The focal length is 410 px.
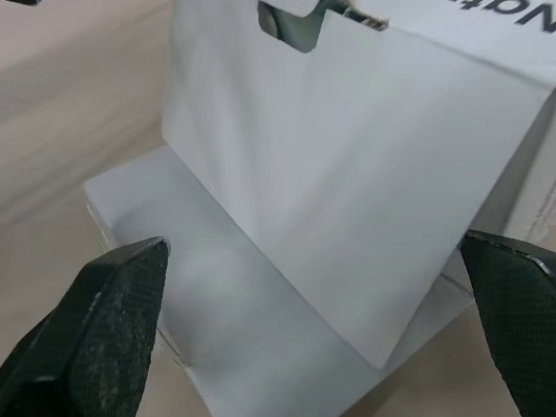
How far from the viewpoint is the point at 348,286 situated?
105 mm

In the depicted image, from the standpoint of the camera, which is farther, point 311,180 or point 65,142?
point 65,142

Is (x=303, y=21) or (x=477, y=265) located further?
(x=303, y=21)

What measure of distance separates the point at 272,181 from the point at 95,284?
6.6 cm

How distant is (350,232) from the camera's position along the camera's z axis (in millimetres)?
102

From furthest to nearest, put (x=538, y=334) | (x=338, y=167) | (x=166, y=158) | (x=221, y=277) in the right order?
(x=166, y=158) → (x=221, y=277) → (x=338, y=167) → (x=538, y=334)

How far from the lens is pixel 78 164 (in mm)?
216

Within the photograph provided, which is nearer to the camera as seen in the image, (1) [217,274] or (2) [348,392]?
(2) [348,392]

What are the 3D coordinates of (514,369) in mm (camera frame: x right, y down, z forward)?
(44, 30, 76)

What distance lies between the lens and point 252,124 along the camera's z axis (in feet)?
0.426

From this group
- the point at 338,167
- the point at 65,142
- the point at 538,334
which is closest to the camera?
the point at 538,334

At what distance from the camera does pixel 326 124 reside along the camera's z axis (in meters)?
0.105

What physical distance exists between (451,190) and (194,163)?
0.365ft

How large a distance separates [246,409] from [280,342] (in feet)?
0.064

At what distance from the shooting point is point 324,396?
10.8cm

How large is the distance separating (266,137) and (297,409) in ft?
0.250

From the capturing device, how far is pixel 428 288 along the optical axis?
0.296 ft

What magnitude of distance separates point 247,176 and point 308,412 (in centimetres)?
7.1

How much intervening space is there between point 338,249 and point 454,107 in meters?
0.044

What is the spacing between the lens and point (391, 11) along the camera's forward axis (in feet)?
0.305

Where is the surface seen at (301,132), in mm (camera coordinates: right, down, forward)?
(6, -21, 113)

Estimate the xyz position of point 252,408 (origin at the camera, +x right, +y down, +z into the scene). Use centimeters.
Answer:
(-0.7, 5.2, 10.8)

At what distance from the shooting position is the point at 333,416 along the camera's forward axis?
104mm
